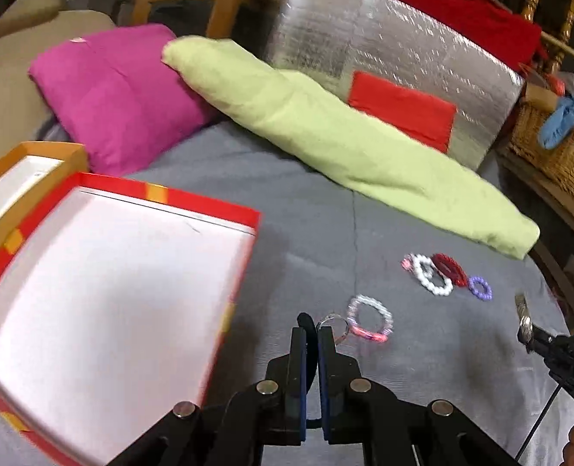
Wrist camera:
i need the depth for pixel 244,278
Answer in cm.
24.1 centimetres.

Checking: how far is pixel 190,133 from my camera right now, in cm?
44.1 centimetres.

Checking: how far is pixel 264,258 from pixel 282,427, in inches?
8.4 inches.

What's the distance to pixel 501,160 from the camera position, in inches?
32.7 inches.

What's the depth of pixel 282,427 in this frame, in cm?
5.9 centimetres.

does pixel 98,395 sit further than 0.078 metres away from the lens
Yes.

